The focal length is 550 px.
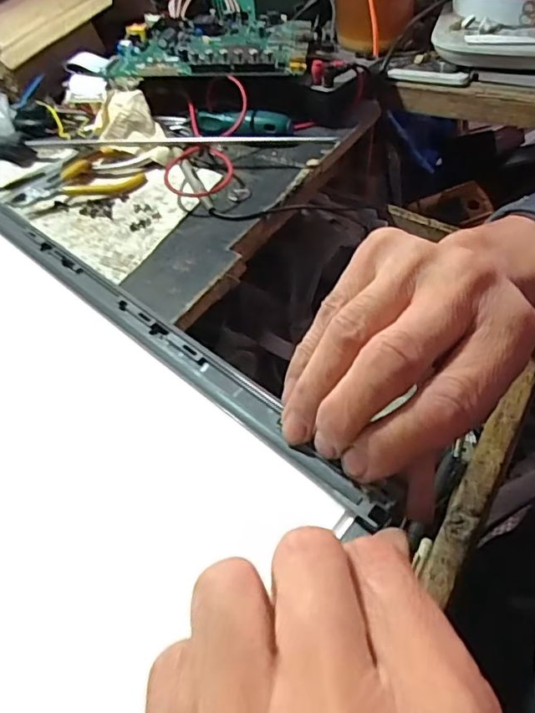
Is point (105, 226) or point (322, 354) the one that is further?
point (105, 226)

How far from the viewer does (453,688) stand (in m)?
0.130

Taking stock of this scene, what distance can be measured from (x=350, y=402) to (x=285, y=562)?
0.205 ft

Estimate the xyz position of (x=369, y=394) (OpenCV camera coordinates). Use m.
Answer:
(0.036, 0.012, 0.195)

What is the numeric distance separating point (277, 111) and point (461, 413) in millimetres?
410

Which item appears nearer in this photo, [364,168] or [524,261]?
[524,261]

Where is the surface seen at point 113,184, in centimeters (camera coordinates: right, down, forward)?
(-13.5, -15.4, 48.3)

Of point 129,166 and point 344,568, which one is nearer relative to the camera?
point 344,568

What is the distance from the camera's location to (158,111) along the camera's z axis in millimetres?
534

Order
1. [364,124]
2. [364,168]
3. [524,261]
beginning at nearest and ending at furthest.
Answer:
[524,261] < [364,124] < [364,168]

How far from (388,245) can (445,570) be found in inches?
8.14

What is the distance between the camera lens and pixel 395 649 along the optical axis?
0.140 metres

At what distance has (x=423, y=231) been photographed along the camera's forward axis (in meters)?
0.531

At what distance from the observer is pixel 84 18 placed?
23.07 inches

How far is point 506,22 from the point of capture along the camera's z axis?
0.510m

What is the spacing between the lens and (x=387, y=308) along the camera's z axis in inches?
8.14

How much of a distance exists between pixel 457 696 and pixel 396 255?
5.69 inches

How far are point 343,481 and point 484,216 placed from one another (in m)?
0.768

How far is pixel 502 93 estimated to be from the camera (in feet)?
1.652

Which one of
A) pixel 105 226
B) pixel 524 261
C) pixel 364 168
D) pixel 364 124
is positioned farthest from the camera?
pixel 364 168

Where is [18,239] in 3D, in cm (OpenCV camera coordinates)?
(-16.8, -8.3, 39.0)

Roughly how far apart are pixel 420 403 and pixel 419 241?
68mm

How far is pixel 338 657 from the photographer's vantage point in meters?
0.135
